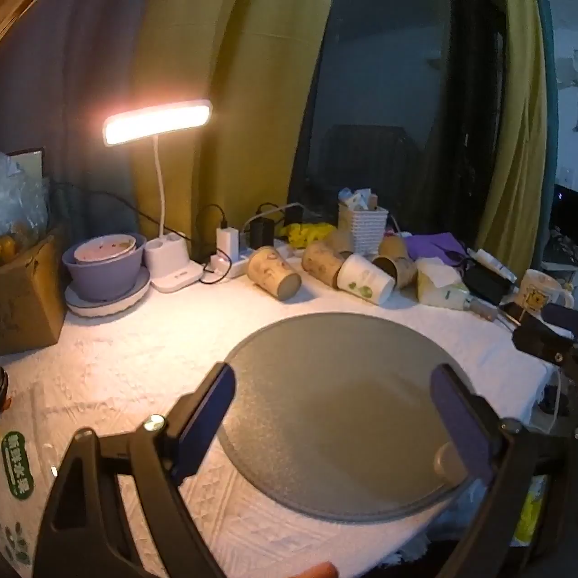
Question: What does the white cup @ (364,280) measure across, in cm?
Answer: ~6.2 cm.

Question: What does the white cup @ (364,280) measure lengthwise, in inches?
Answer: ~3.9 in.

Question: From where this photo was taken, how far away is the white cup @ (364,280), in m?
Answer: ~0.469 m.

